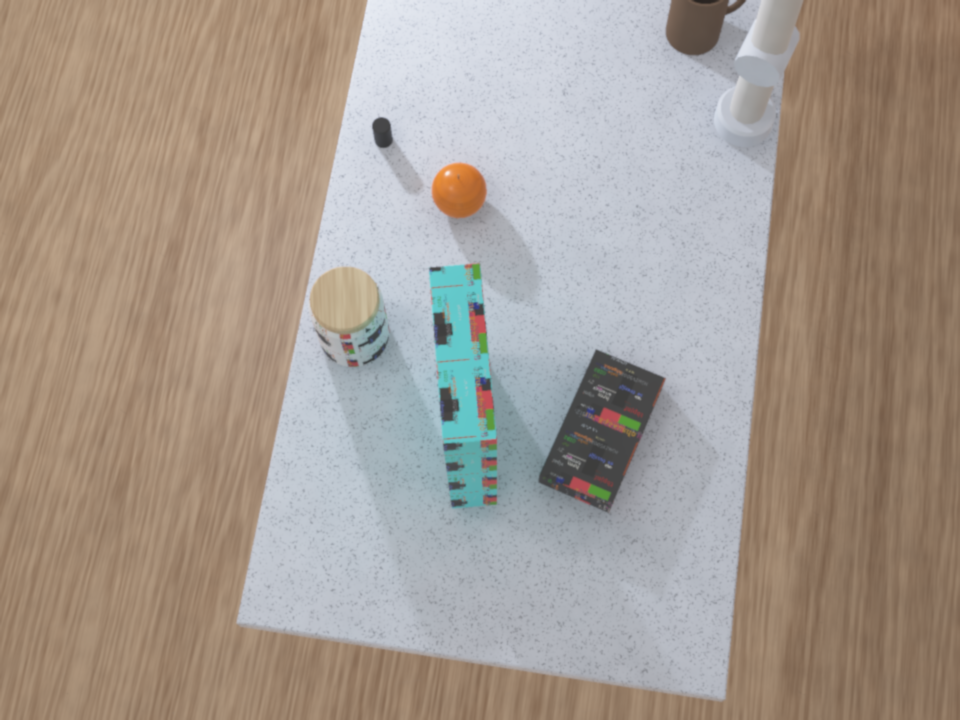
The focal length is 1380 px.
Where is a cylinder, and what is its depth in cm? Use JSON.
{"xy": [382, 132], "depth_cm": 174.0}
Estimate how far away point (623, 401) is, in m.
1.624
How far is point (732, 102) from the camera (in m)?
1.733
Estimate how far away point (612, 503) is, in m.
1.590
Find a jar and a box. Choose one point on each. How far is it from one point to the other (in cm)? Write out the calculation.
Jar: pixel (349, 316), depth ≈ 157.0 cm
Box: pixel (601, 430), depth ≈ 161.2 cm
Gap in the image plane ≈ 31.8 cm
Depth gap = 161.2 - 157.0 = 4.2 cm
Distance = sqrt(gap in the image plane^2 + depth gap^2) = sqrt(31.8^2 + 4.2^2) = 32.1 cm
